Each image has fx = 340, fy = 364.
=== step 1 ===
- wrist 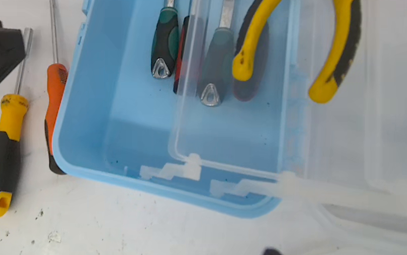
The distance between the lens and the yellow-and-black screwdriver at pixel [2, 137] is 29.3 cm.
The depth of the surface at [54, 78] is 30.4 cm.
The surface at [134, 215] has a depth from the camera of 28.5 cm.
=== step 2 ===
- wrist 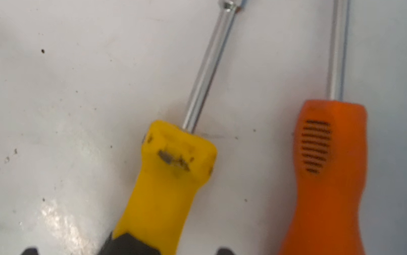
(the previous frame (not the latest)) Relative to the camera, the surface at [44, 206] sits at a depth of 30.0 cm.
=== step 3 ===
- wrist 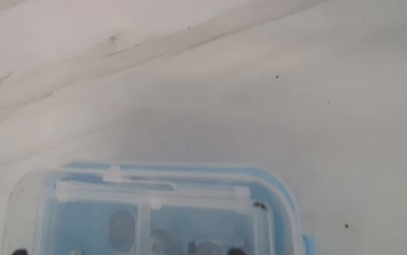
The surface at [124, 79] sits 30.7 cm from the camera.
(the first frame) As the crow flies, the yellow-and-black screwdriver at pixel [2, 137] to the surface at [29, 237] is 8.9 cm.
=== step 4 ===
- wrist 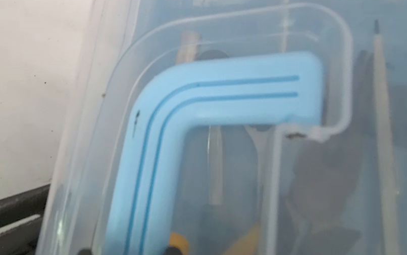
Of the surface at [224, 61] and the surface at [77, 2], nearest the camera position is the surface at [224, 61].
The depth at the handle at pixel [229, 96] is 10.3 cm.
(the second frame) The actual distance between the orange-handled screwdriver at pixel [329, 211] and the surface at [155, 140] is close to 5.9 cm.
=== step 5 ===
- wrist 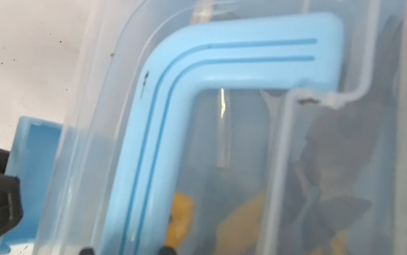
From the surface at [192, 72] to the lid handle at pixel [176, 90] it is 0.7 cm.
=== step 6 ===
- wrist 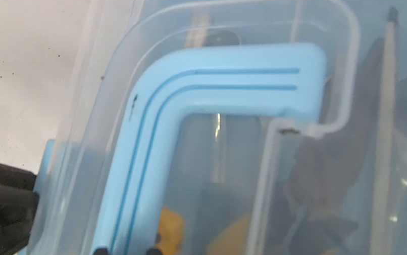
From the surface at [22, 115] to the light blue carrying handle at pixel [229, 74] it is 21.4 cm.
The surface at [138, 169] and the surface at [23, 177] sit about 6.3 cm from each other.
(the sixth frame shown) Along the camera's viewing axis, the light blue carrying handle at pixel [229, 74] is 10.2 cm out.
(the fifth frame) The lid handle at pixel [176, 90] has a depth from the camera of 10.3 cm.
